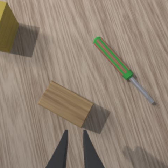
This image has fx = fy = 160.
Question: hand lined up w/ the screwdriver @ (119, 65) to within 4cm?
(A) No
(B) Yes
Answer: A

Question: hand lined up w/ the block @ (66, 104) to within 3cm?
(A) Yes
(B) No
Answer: A

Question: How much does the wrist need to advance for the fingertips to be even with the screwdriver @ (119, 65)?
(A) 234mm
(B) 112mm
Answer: B

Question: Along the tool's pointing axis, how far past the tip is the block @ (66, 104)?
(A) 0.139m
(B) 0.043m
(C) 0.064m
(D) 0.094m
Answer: C

